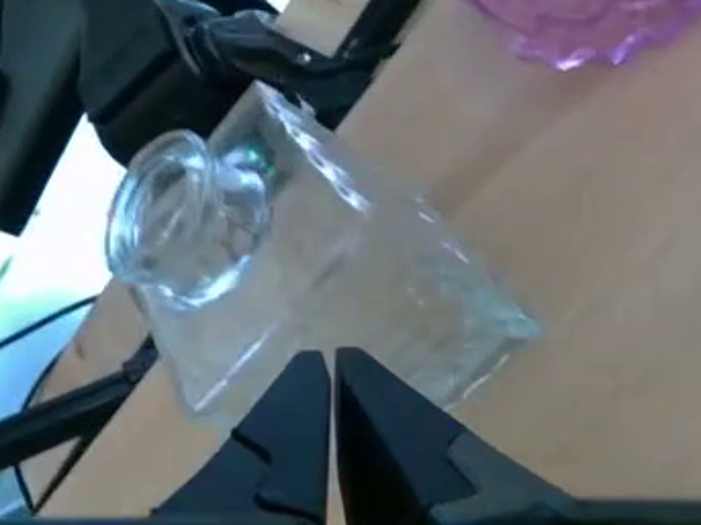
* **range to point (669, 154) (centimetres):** 15.8
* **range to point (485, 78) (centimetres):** 19.6
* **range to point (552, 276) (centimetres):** 16.5
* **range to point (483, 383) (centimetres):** 16.5
